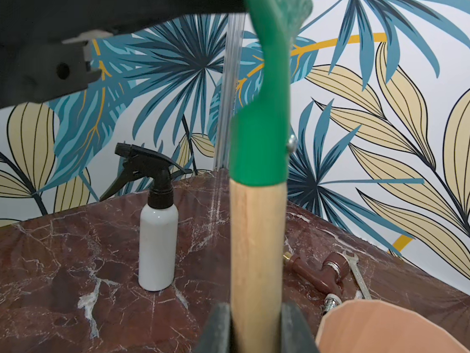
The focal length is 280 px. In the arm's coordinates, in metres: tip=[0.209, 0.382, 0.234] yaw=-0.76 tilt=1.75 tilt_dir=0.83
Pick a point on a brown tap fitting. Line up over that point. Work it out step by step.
Brown tap fitting: at (326, 279)
Where the gripper would land: (255, 318)
Error right in the image ≈ 0.135 m
Error up in the image ≈ 0.285 m
Image right, in the arm's axes = (cos(yaw), sin(yaw)) = (cos(-0.76), sin(-0.76)) = (0.725, -0.689)
Image up, in the arm's axes = (-sin(yaw), cos(yaw)) = (0.689, 0.725)
Move = error right · image right + error up · image up = 0.135 · (0.725, -0.689) + 0.285 · (0.689, 0.725) = (0.294, 0.114) m
New position = tip + move = (0.209, 0.382) + (0.294, 0.114) = (0.503, 0.496) m
Distance to move = √(0.294² + 0.114²) = 0.315 m
Lined up already (within 0.02 m)? 0.315 ≥ 0.02, so no
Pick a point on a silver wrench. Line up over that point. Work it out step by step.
Silver wrench: at (354, 267)
Where the gripper would land: (255, 318)
Error right in the image ≈ 0.200 m
Error up in the image ≈ 0.342 m
Image right, in the arm's axes = (cos(yaw), sin(yaw)) = (cos(-0.76), sin(-0.76)) = (0.725, -0.689)
Image up, in the arm's axes = (-sin(yaw), cos(yaw)) = (0.689, 0.725)
Move = error right · image right + error up · image up = 0.200 · (0.725, -0.689) + 0.342 · (0.689, 0.725) = (0.381, 0.110) m
New position = tip + move = (0.209, 0.382) + (0.381, 0.110) = (0.590, 0.492) m
Distance to move = √(0.381² + 0.110²) = 0.397 m
Lined up already (within 0.02 m)? 0.397 ≥ 0.02, so no
